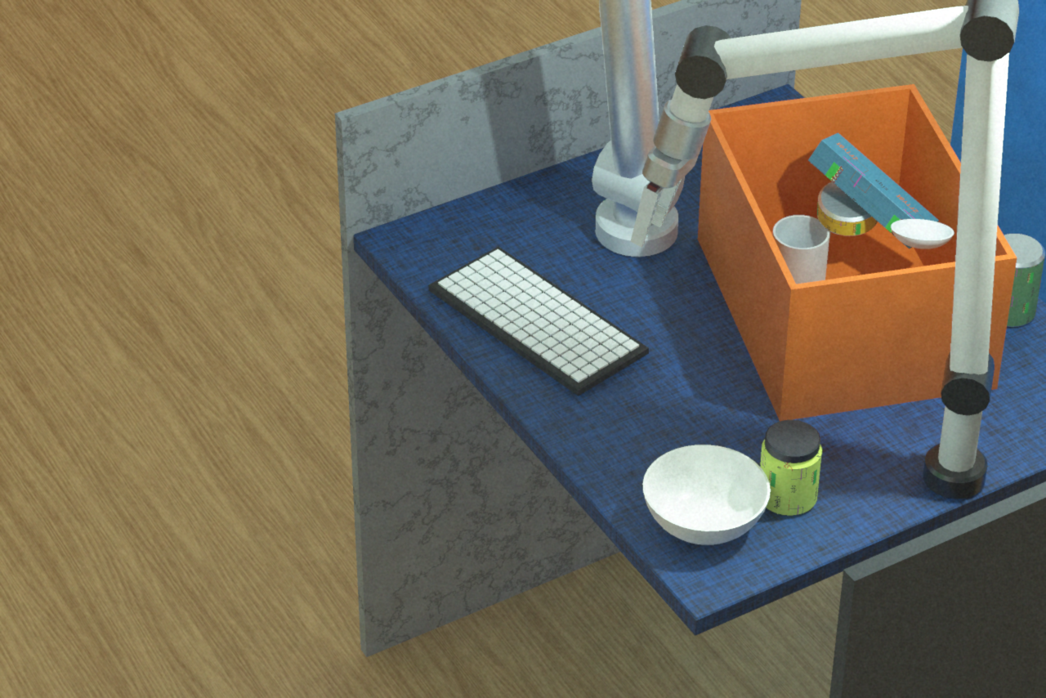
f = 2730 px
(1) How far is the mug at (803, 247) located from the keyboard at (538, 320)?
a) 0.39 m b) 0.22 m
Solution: a
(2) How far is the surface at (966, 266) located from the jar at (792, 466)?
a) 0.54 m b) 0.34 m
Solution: b
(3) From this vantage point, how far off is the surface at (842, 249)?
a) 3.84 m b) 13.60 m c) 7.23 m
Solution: a
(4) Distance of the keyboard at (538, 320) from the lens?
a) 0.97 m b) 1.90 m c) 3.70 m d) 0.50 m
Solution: c
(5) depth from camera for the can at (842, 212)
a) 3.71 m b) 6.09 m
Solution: a
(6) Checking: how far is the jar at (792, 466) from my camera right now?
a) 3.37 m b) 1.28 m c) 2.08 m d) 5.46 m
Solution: a
